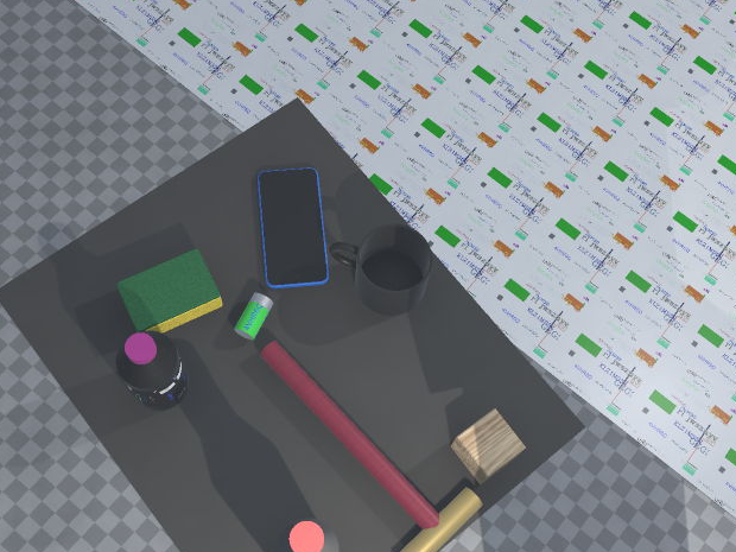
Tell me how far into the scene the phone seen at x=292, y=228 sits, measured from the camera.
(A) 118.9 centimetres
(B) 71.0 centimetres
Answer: (A)
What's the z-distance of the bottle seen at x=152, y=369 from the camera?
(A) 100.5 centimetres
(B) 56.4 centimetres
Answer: (A)
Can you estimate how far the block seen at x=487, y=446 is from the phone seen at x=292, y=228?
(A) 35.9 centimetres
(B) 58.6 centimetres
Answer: (A)
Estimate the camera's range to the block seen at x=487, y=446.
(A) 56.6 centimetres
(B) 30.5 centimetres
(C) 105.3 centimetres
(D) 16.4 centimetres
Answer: (C)
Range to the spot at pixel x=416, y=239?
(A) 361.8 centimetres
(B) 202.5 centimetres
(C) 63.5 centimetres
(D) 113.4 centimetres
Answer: (D)
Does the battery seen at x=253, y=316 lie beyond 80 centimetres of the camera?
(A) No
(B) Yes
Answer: (B)
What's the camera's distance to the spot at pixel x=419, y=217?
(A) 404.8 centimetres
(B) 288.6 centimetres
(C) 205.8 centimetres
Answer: (C)
